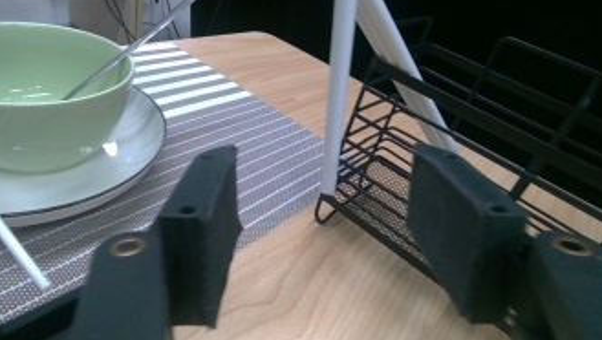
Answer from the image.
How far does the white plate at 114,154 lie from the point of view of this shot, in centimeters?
The white plate at 114,154 sits about 27.9cm away.
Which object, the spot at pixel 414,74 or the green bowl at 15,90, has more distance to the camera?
The farther one is the green bowl at 15,90.
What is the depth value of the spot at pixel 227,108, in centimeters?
Maybe 39.1cm.
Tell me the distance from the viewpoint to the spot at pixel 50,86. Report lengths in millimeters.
The depth is 280mm.
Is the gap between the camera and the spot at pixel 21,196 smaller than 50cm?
Yes.
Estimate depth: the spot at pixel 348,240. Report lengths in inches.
Close to 11.3in.
